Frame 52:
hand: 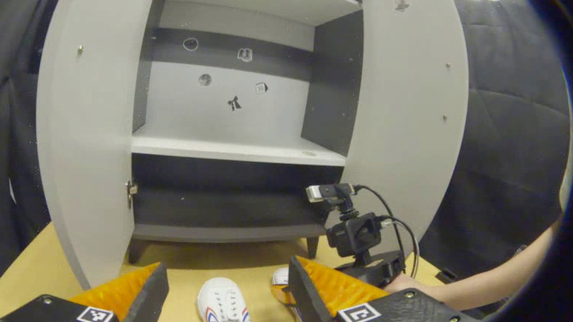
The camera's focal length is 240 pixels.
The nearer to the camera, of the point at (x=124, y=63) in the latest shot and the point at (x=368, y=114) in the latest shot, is the point at (x=124, y=63) in the latest shot.
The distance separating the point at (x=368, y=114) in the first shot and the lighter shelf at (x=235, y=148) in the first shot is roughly 29.0 cm.
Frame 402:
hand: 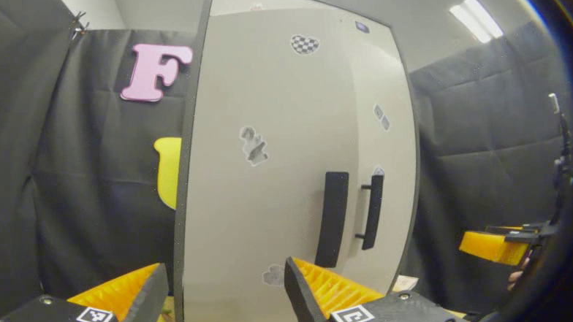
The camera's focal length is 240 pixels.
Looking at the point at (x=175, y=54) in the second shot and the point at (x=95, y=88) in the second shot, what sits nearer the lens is the point at (x=95, y=88) in the second shot.
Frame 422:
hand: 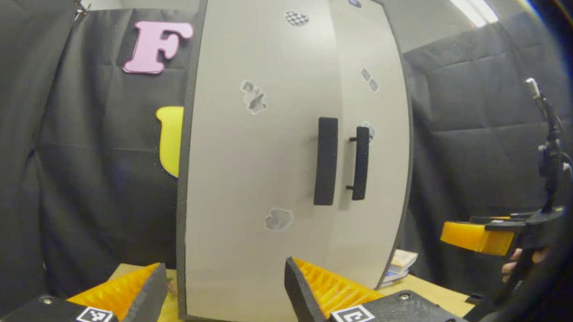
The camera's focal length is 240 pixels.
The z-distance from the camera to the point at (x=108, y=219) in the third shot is 72.5 cm.
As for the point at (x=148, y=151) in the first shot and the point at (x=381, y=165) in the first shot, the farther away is the point at (x=381, y=165) in the first shot.
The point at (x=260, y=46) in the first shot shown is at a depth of 55.9 cm.
